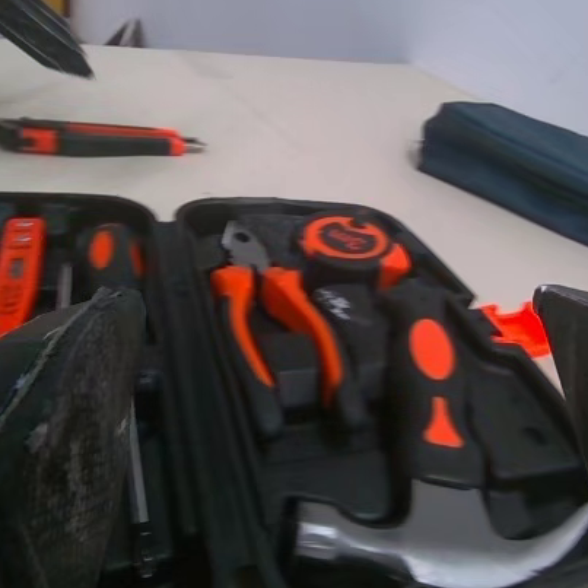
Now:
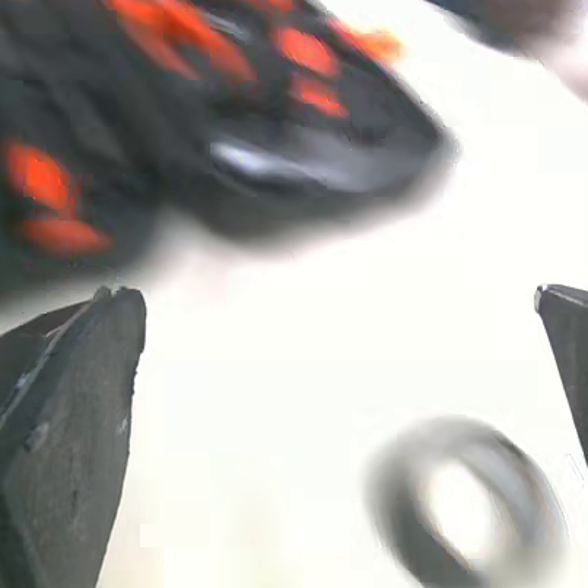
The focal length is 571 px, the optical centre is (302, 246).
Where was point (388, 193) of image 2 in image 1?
out of view
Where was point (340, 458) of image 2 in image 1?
out of view
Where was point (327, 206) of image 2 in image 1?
out of view
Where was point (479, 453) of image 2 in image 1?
out of view
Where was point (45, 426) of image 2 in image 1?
on the gripper
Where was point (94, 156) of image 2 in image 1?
hidden
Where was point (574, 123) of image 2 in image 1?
out of view
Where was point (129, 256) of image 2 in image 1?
out of view
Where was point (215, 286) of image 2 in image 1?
out of view
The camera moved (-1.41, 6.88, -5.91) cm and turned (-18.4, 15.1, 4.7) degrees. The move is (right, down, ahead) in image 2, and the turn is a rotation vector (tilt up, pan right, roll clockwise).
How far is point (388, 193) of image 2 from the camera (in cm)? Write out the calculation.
In image 1: out of view, so can't triangulate
Depth by eye ≈ 25.9 cm
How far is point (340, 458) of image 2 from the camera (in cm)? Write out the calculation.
In image 1: out of view, so can't triangulate
Depth by eye ≈ 16.8 cm
